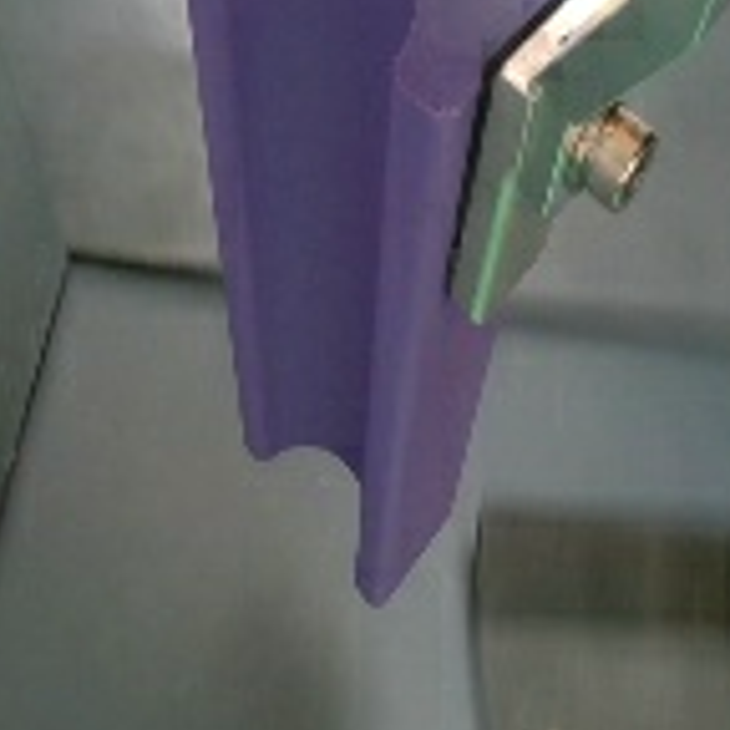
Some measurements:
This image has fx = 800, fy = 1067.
Let me check the distance from the spot at (x=119, y=332) to the spot at (x=443, y=717). In cm, please.
My estimate is 21.0 centimetres.
Work out how far the spot at (x=443, y=717) is from the camera's viewpoint. In cm, please.
The depth is 32.7 centimetres.
Give me the range from the camera to the spot at (x=580, y=256). In cm, please.
That's 45.2 centimetres.
